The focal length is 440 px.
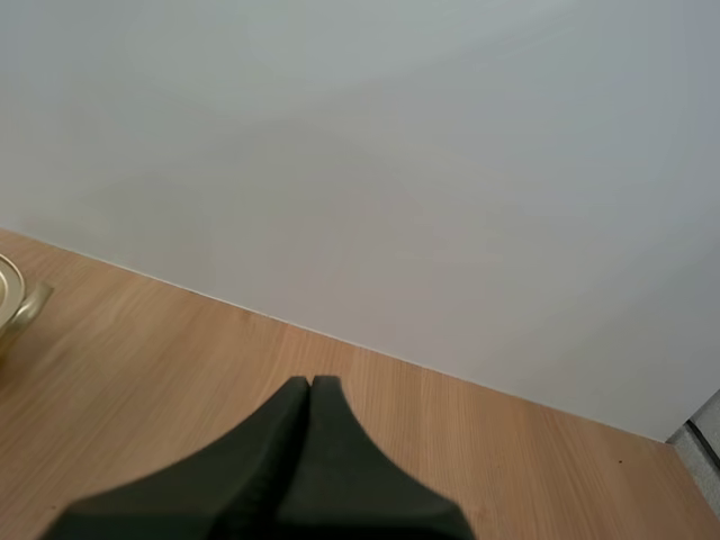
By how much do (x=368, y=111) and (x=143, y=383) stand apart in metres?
0.315

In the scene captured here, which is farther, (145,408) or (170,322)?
(170,322)

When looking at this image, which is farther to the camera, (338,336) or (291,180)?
(338,336)

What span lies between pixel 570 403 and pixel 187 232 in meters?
0.491

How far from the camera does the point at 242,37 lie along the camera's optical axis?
1.206 feet

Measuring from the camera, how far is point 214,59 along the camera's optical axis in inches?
14.90

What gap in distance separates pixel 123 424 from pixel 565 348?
1.464 ft

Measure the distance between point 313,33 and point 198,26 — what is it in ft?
0.326

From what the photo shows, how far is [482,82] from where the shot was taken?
0.365m

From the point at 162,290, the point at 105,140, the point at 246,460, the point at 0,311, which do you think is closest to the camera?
the point at 246,460

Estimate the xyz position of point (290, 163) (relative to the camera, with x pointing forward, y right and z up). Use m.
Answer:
(0.418, -0.069, 0.107)

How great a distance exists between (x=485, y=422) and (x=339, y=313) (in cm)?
20.2

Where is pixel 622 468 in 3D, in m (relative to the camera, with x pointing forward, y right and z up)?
(0.481, 0.290, -0.216)

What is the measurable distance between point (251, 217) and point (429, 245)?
186 millimetres

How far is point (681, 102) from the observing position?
357 millimetres

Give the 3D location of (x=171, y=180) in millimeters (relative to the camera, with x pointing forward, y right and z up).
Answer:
(442, -195, 96)

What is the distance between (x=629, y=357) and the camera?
19.14 inches

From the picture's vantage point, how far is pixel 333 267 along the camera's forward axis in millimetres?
471

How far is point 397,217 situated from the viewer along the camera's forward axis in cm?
43.4

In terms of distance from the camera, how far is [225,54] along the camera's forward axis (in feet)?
1.233

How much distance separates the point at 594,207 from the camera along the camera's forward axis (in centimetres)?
40.7

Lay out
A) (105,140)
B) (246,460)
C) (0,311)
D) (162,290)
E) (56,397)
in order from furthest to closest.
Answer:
(162,290), (105,140), (56,397), (0,311), (246,460)
